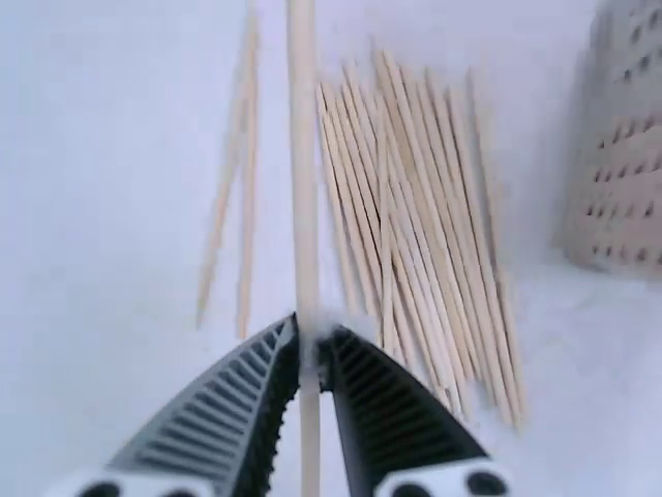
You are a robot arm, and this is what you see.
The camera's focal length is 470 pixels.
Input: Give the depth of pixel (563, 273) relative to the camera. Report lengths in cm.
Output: That's 25.6 cm.
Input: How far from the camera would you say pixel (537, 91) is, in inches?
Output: I'd say 9.7 in.
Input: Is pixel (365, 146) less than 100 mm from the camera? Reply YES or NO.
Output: NO
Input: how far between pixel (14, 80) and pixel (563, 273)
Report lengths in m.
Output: Best guess: 0.362 m.
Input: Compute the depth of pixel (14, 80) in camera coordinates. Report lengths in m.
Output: The depth is 0.309 m.
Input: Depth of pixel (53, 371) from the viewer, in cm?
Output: 32.6 cm, roughly.
